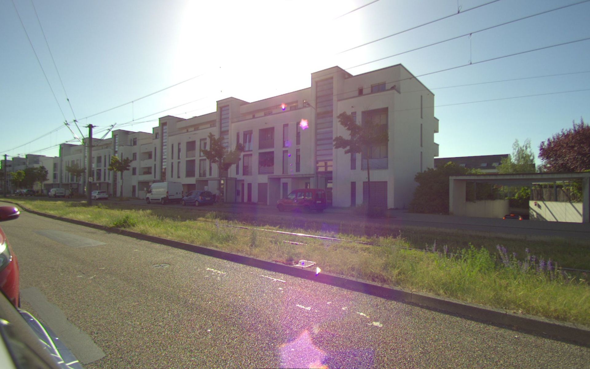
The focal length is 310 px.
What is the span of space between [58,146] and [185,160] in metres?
56.4

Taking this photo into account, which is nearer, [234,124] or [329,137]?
[329,137]

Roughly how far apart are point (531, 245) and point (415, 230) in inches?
153

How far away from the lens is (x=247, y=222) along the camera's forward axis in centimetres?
1449

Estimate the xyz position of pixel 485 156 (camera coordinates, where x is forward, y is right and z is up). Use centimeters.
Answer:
(6631, 4230, 578)

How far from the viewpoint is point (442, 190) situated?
21452 mm

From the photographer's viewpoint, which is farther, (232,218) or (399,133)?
(399,133)

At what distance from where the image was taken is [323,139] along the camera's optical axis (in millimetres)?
30203

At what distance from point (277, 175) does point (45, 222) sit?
72.7 feet

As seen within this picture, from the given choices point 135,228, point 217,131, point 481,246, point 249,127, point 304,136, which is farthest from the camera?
point 217,131

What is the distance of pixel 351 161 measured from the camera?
2799cm

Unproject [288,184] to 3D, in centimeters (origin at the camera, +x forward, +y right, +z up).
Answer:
(3272, -21, -8)

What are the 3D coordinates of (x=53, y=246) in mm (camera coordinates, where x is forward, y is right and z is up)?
(7999, -6187, -1591)

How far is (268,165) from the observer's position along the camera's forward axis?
1365 inches

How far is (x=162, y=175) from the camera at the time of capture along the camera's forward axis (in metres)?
51.2

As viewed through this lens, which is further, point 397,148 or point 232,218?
point 397,148

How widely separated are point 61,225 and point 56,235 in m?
3.19

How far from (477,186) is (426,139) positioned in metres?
8.74

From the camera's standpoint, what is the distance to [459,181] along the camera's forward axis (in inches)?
829

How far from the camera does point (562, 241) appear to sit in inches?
361

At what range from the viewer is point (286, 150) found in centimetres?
3305

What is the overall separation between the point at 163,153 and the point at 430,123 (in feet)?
131

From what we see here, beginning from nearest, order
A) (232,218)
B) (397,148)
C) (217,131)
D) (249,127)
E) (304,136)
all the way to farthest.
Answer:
1. (232,218)
2. (397,148)
3. (304,136)
4. (249,127)
5. (217,131)
